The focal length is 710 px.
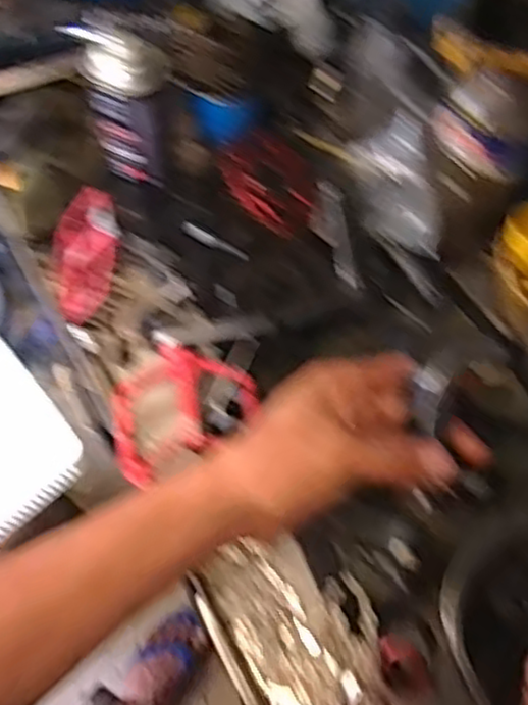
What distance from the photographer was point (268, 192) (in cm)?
70.4

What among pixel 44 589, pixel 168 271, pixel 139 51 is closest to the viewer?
pixel 44 589

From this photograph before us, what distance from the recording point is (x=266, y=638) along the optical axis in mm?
586

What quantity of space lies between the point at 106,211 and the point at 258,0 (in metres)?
0.295

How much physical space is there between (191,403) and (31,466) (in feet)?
2.043

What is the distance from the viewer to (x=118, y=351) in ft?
2.242

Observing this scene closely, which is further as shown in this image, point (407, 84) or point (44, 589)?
point (407, 84)

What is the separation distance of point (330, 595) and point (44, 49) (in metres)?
0.567

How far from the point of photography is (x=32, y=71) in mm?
690

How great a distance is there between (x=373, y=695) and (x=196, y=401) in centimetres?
25.7

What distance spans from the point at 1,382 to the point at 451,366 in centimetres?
73.9

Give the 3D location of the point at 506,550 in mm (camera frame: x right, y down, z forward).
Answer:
(204, 161, 628)

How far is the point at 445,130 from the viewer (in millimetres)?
532

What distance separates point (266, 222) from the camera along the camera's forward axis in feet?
2.241

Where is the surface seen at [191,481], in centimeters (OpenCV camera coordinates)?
(-3.9, 6.6, 40.6)

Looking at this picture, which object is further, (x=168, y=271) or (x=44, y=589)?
(x=168, y=271)

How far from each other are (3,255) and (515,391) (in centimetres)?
130.0

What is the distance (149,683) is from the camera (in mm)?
1351

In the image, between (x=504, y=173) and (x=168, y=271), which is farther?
(x=168, y=271)

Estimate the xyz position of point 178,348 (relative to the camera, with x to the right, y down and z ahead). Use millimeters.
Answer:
(-71, -7, 616)

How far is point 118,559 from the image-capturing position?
405 mm

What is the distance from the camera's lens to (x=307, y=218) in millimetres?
708

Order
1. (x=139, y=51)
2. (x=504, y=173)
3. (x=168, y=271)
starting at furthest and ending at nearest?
(x=168, y=271)
(x=139, y=51)
(x=504, y=173)
